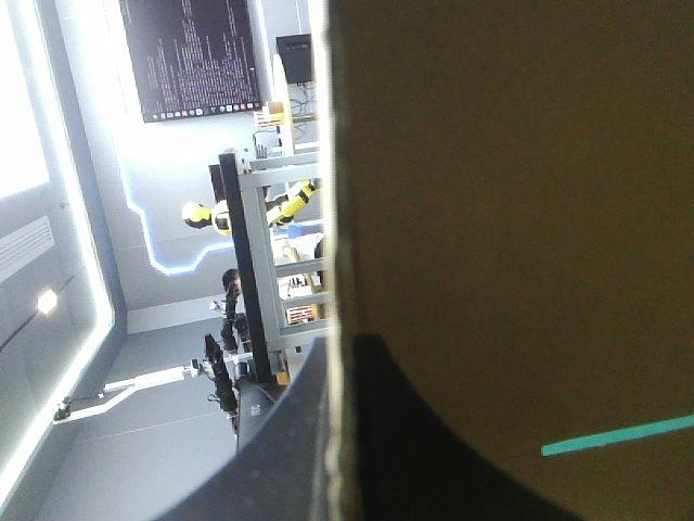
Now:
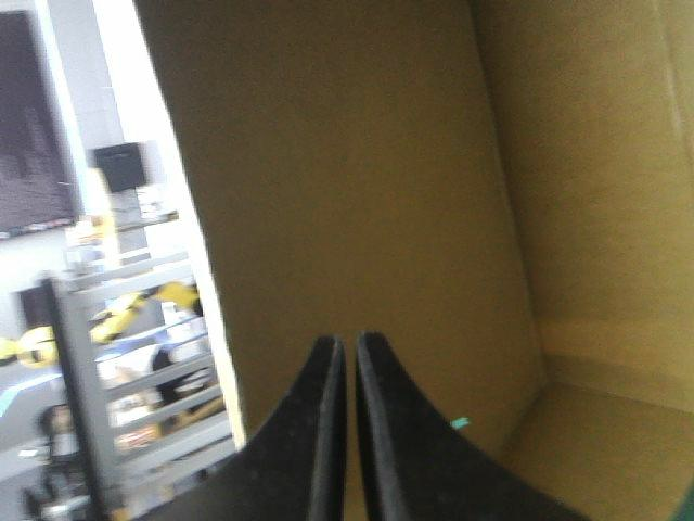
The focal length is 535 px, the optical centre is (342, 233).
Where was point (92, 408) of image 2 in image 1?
[259, 279]
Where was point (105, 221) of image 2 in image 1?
[283, 110]
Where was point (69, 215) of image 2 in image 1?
[255, 100]
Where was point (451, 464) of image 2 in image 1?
on the gripper
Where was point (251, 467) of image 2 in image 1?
on the gripper
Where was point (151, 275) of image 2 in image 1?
[319, 163]
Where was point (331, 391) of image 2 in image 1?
on the gripper
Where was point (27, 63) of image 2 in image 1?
out of view
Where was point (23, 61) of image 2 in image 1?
out of view
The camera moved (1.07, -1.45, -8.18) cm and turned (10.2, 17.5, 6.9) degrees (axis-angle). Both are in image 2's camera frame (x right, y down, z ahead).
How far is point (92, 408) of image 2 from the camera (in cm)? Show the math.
In image 1: (259, 279)
Lens distortion: small
With the camera's turn undone = (259, 279) rotated by (-10.2, -17.5, -6.9) degrees = (84, 410)
Disparity in x = 84 - 92 = -8 px, too small to triangulate
Estimated depth ~ 153.7 cm
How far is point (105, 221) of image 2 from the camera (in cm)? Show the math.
In image 1: (283, 110)
Lens distortion: small
With the camera's turn undone = (283, 110) rotated by (-10.2, -17.5, -6.9) degrees = (100, 220)
Disparity in x = 100 - 105 = -5 px, too small to triangulate
Estimated depth ~ 321.0 cm
